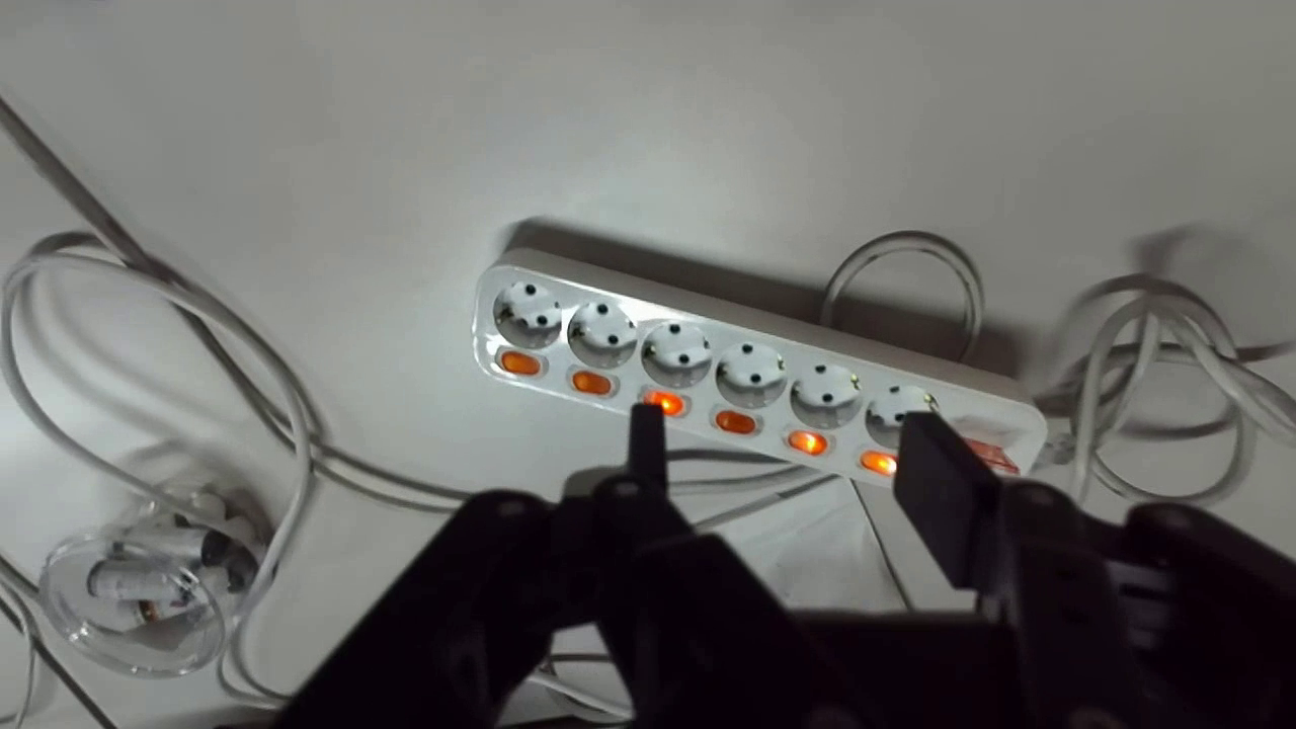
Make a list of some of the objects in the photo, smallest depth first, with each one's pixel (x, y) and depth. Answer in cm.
- white cable: [1176, 329]; 35.0 cm
- white cable: [903, 241]; 40.8 cm
- white power strip: [821, 398]; 42.0 cm
- white cable: [782, 477]; 48.0 cm
- clear plastic cup: [152, 592]; 48.7 cm

